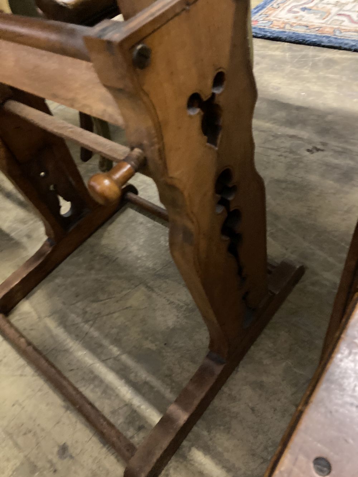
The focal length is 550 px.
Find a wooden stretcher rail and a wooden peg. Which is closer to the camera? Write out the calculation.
Wooden stretcher rail: pixel (69, 131), depth ≈ 113.4 cm
Wooden peg: pixel (115, 179), depth ≈ 84.1 cm
Depths: 84.1 < 113.4
Answer: wooden peg
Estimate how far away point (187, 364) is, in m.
1.544
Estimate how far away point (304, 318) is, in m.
1.571
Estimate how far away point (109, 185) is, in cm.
82.7
